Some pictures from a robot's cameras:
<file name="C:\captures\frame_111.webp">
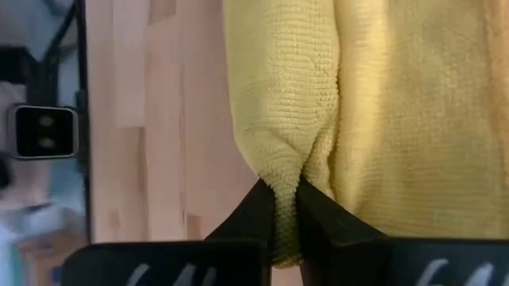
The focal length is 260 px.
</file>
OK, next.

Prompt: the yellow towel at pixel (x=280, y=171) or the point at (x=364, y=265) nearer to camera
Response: The point at (x=364, y=265)

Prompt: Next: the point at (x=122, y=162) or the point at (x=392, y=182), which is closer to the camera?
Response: The point at (x=392, y=182)

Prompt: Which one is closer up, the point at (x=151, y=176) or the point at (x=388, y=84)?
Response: The point at (x=388, y=84)

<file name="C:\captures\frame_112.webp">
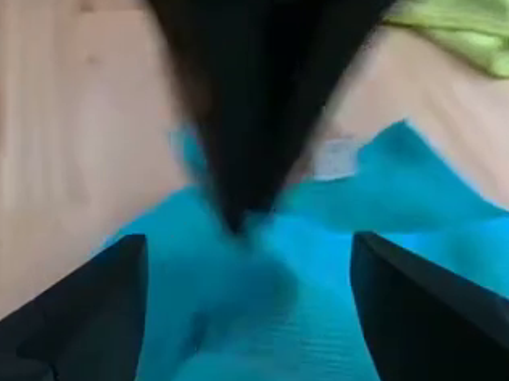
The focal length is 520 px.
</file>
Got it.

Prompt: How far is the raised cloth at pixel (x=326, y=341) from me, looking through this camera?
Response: 0.212 m

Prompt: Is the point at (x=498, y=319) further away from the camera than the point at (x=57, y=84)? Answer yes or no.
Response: No

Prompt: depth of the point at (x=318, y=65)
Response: 0.122 m

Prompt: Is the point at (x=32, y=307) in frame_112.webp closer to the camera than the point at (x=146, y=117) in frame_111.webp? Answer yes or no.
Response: Yes

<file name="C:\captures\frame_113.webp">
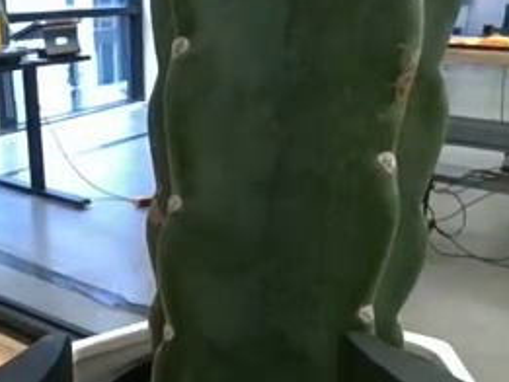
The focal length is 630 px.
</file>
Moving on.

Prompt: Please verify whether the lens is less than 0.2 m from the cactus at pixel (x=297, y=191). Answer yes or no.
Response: Yes

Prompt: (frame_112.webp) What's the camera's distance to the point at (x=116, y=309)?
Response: 0.080 m

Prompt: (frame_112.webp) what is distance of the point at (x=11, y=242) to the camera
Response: 0.216 m

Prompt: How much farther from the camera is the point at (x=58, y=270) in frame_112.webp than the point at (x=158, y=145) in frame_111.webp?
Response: 0.037 m

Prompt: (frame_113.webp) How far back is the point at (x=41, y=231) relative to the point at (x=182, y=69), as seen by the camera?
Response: 2.869 m

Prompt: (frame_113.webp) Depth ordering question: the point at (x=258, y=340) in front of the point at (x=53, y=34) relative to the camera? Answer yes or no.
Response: Yes

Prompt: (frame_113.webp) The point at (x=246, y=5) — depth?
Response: 0.127 m

